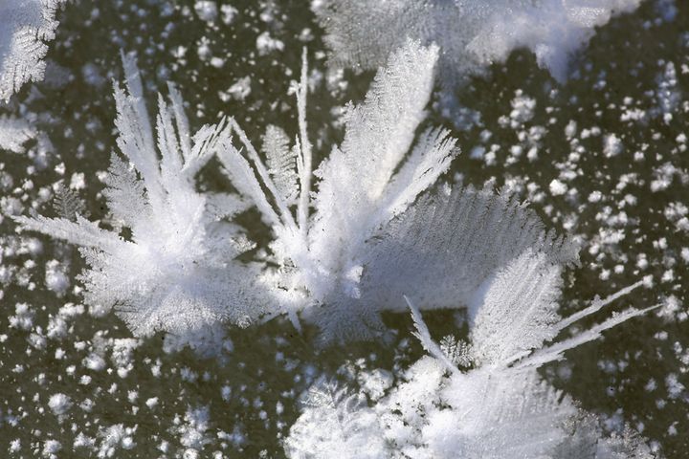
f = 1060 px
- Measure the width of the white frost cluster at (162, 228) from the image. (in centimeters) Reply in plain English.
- Looks like 3.9 cm.
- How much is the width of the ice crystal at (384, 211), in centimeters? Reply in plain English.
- About 4.1 cm across.
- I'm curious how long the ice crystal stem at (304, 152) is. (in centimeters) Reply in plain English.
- Roughly 2.8 cm at its longest.
